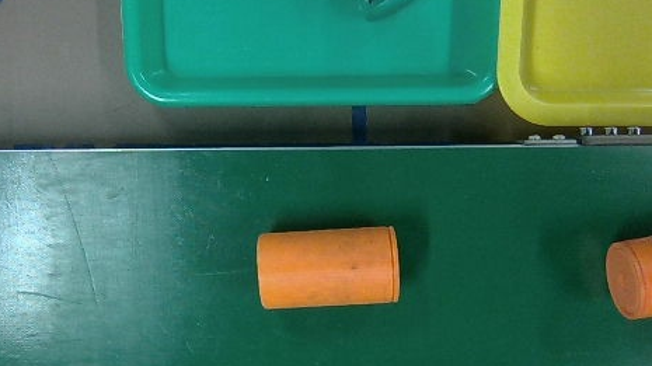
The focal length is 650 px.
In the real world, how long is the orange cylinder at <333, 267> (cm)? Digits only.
8.1
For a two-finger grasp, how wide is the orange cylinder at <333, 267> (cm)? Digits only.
4.5
